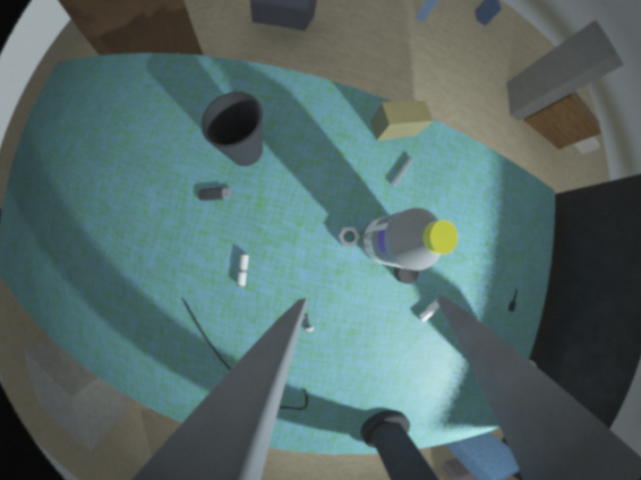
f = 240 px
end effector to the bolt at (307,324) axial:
17.1 centimetres
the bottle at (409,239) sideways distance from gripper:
right by 4.4 centimetres
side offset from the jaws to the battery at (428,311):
right by 11.0 centimetres
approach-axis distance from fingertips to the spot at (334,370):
16.1 centimetres
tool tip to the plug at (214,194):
28.6 centimetres
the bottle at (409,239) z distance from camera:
22.3 centimetres
